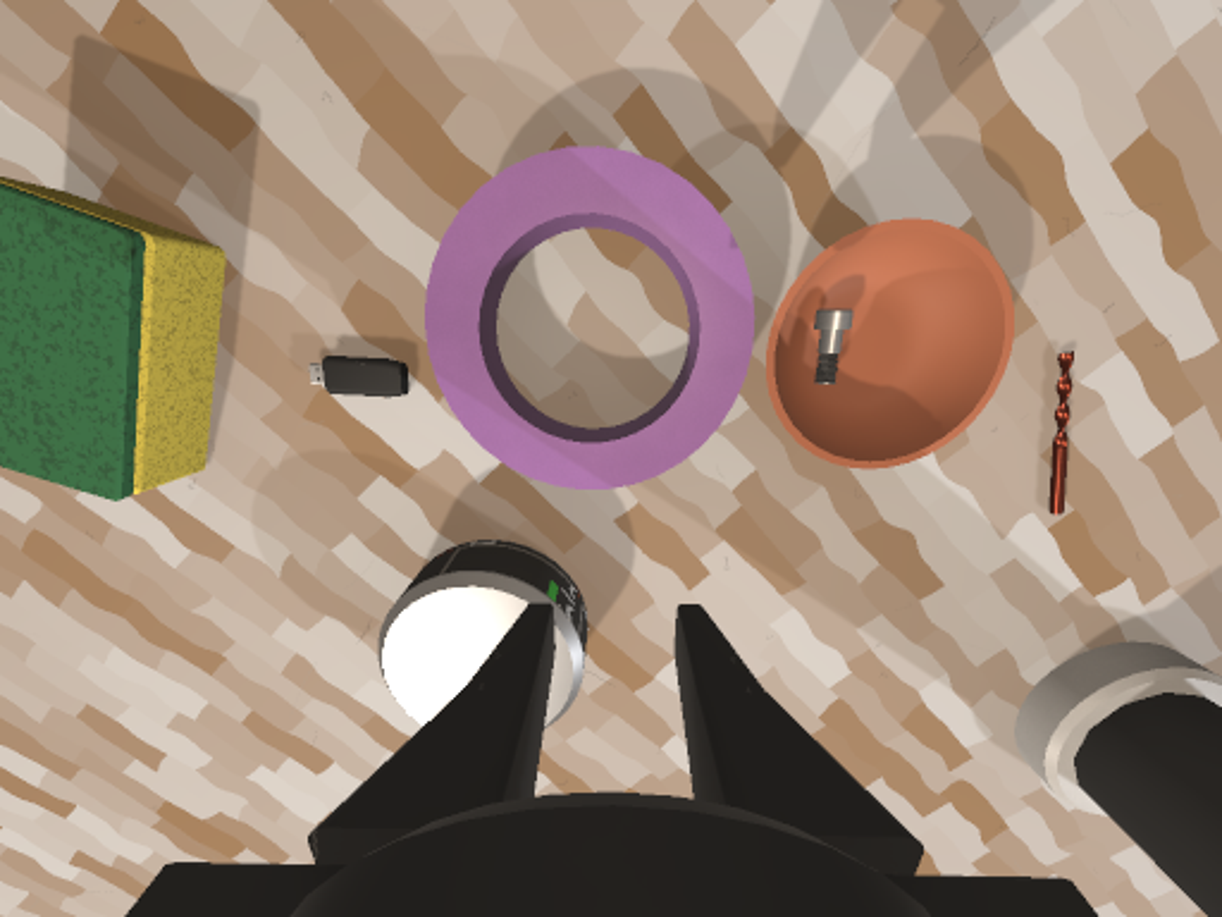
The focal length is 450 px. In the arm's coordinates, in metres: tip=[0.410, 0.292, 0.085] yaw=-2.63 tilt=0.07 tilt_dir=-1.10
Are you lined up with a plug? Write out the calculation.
Plug: at (361, 376)
Where the gripper would land: (615, 479)
Error right in the image ≈ -0.099 m
Error up in the image ≈ 0.045 m
Image right, in the arm's axes = (cos(yaw), sin(yaw)) = (cos(-2.63), sin(-2.63)) = (-0.872, -0.490)
Image up, in the arm's axes = (-sin(yaw), cos(yaw)) = (0.490, -0.872)
Move = error right · image right + error up · image up = -0.099 · (-0.872, -0.490) + 0.045 · (0.490, -0.872) = (0.108, 0.009) m
Target = tip + move = (0.410, 0.292) + (0.108, 0.009) = (0.518, 0.301) m
Length of the move = √(0.108² + 0.009²) = 0.108 m
Lined up (within 0.02 m)? 0.108 ≥ 0.02, so no
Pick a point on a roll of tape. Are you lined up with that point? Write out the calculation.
Roll of tape: at (483, 280)
Where the gripper would land: (615, 479)
Error right in the image ≈ -0.044 m
Error up in the image ≈ 0.079 m
Image right, in the arm's axes = (cos(yaw), sin(yaw)) = (cos(-2.63), sin(-2.63)) = (-0.872, -0.490)
Image up, in the arm's axes = (-sin(yaw), cos(yaw)) = (0.490, -0.872)
Move = error right · image right + error up · image up = -0.044 · (-0.872, -0.490) + 0.079 · (0.490, -0.872) = (0.077, -0.047) m
Target = tip + move = (0.410, 0.292) + (0.077, -0.047) = (0.487, 0.245) m
Length of the move = √(0.077² + (-0.047)²) = 0.090 m
Lined up (within 0.02 m)? 0.090 ≥ 0.02, so no
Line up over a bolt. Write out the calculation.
Bolt: at (831, 340)
Where the gripper would land: (615, 479)
Error right in the image ≈ 0.078 m
Error up in the image ≈ 0.059 m
Image right, in the arm's axes = (cos(yaw), sin(yaw)) = (cos(-2.63), sin(-2.63)) = (-0.872, -0.490)
Image up, in the arm's axes = (-sin(yaw), cos(yaw)) = (0.490, -0.872)
Move = error right · image right + error up · image up = 0.078 · (-0.872, -0.490) + 0.059 · (0.490, -0.872) = (-0.039, -0.090) m
Target = tip + move = (0.410, 0.292) + (-0.039, -0.090) = (0.371, 0.202) m
Length of the move = √((-0.039)² + (-0.090)²) = 0.098 m
Lined up to begin with (within 0.02 m)? 0.098 ≥ 0.02, so no
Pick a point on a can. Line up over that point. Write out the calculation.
Can: at (473, 619)
Where the gripper would land: (615, 479)
Error right in the image ≈ -0.055 m
Error up in the image ≈ -0.046 m
Image right, in the arm's axes = (cos(yaw), sin(yaw)) = (cos(-2.63), sin(-2.63)) = (-0.872, -0.490)
Image up, in the arm's axes = (-sin(yaw), cos(yaw)) = (0.490, -0.872)
Move = error right · image right + error up · image up = -0.055 · (-0.872, -0.490) + (-0.046) · (0.490, -0.872) = (0.025, 0.067) m
Target = tip + move = (0.410, 0.292) + (0.025, 0.067) = (0.435, 0.359) m
Length of the move = √(0.025² + 0.067²) = 0.072 m
Lined up to begin with (within 0.02 m)? 0.072 ≥ 0.02, so no
